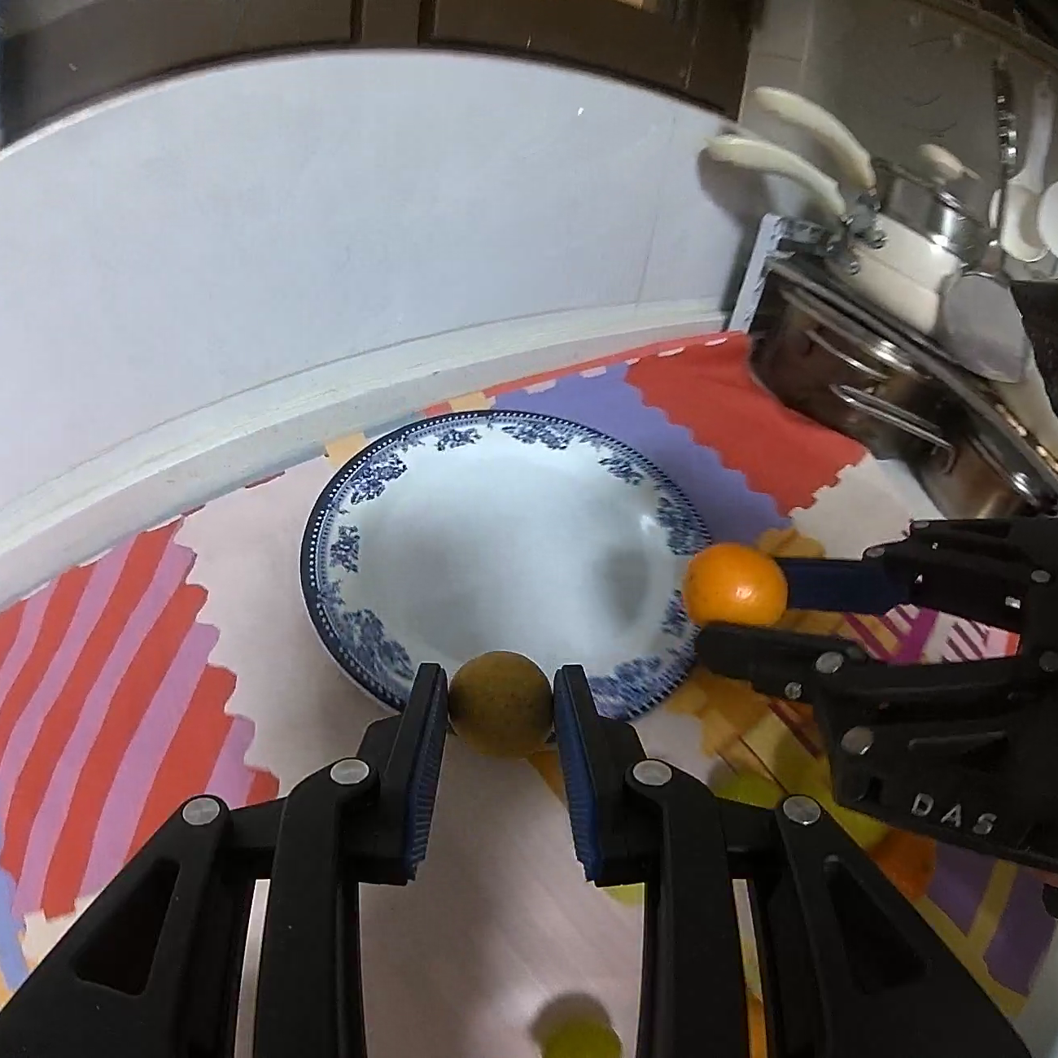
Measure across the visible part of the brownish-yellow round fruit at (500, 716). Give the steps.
True span ≈ 2.7 cm
Opposite edges: (500, 651), (500, 756)
Span in the image = 756 − 651 = 105 px
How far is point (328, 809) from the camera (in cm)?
6.6
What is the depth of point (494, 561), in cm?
26.1
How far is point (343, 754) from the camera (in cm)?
19.1
